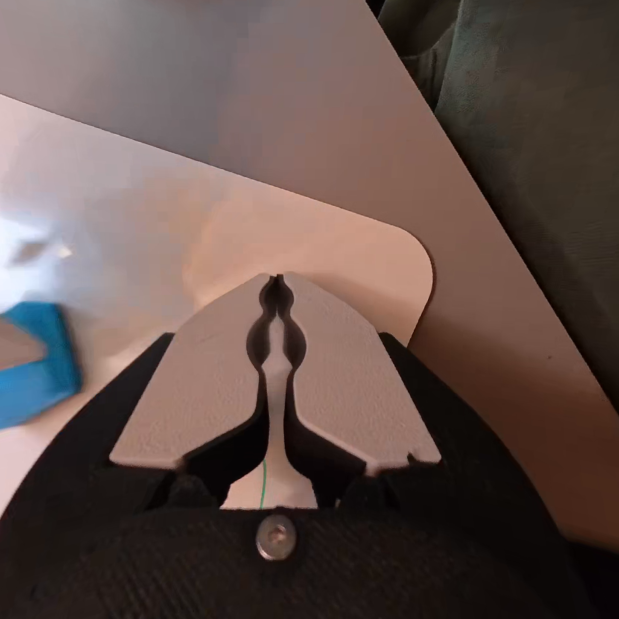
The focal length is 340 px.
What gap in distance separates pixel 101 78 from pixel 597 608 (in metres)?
0.297

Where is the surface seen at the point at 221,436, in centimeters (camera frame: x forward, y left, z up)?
(6.7, 1.8, -2.5)

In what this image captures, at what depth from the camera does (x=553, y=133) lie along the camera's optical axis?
0.119 metres

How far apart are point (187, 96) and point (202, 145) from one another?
0.029 m

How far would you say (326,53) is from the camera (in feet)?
0.507

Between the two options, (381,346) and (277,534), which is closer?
(277,534)

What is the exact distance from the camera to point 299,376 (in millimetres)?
83

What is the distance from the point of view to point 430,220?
142mm

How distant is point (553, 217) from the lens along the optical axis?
0.411 feet

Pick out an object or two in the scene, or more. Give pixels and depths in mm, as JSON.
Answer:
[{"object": "grey table", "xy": [179, 25], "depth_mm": 169}, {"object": "white whiteboard", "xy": [91, 194], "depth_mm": 169}]

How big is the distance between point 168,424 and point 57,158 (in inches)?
7.37

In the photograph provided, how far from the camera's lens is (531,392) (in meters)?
0.131

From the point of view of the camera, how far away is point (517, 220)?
0.136 meters

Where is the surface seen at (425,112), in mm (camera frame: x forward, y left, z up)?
(145, -47, 81)

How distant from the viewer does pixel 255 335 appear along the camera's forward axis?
0.095 m

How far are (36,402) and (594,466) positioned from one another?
0.215m
